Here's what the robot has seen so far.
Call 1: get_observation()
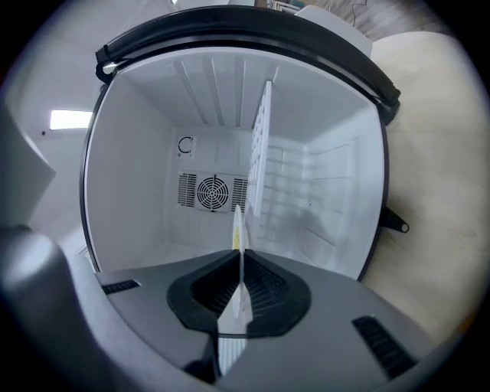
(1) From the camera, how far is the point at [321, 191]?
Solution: 23.6 centimeters.
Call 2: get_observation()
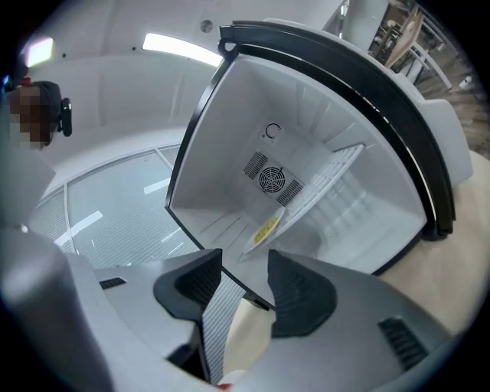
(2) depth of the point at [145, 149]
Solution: 104.4 centimeters.
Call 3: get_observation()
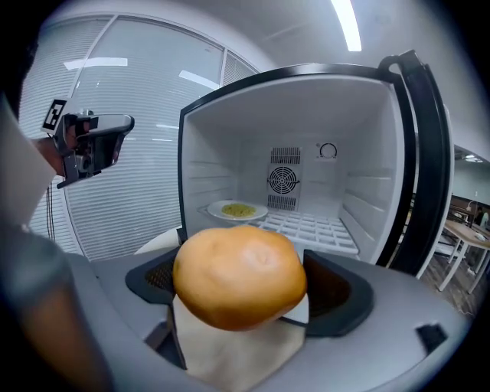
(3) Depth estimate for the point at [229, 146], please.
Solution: 36.1 centimeters.
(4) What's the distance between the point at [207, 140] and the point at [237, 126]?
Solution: 8.8 centimeters.
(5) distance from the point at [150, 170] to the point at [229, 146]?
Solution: 61.0 centimeters.
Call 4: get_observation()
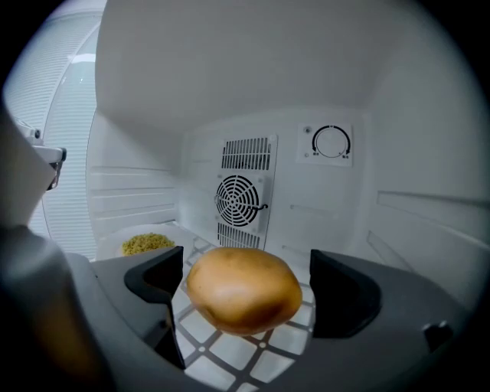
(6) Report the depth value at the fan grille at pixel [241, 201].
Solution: 16.9 centimeters.
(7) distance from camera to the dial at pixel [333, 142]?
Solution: 11.0 centimeters.
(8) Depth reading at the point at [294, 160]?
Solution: 13.6 centimeters.
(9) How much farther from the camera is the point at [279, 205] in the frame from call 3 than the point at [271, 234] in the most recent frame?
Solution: 20.0 centimeters.
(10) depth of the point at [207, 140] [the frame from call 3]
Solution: 28.9 centimeters.
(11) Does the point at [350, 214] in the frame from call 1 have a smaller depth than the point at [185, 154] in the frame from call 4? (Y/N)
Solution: Y.
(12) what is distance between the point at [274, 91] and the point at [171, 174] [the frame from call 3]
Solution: 80.5 centimeters.
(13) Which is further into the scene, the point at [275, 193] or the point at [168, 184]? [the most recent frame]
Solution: The point at [168, 184].
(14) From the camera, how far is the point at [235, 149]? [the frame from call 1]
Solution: 28.9 centimeters.
